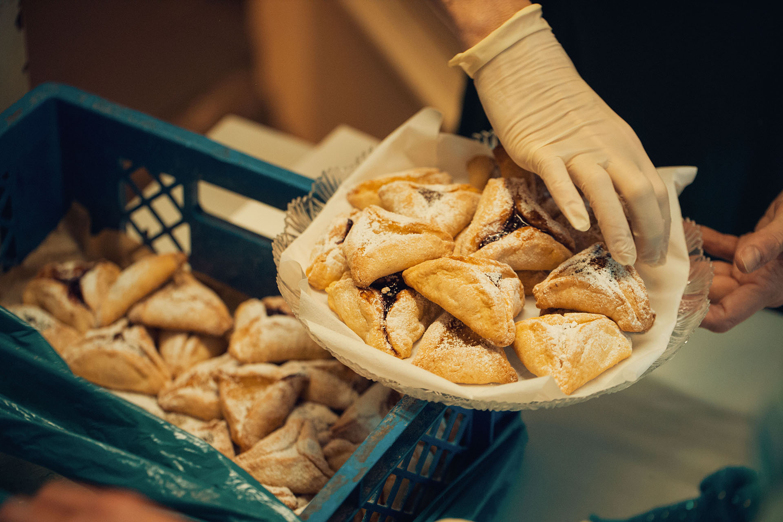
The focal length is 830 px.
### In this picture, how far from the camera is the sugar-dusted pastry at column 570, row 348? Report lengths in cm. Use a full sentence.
The estimated depth of the sugar-dusted pastry at column 570, row 348 from the camera is 51.4 cm.

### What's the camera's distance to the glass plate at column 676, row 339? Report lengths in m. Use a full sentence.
Along the camera's viewing axis, the glass plate at column 676, row 339 is 0.562 m out.

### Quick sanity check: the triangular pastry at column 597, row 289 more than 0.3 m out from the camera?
Yes

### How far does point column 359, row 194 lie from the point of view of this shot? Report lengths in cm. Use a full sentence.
The distance between the lens and point column 359, row 194 is 63.2 cm.

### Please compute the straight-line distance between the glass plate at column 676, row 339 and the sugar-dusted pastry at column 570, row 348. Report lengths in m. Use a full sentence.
A straight line from the glass plate at column 676, row 339 to the sugar-dusted pastry at column 570, row 348 would be 0.096 m long.

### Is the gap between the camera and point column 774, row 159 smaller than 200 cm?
Yes

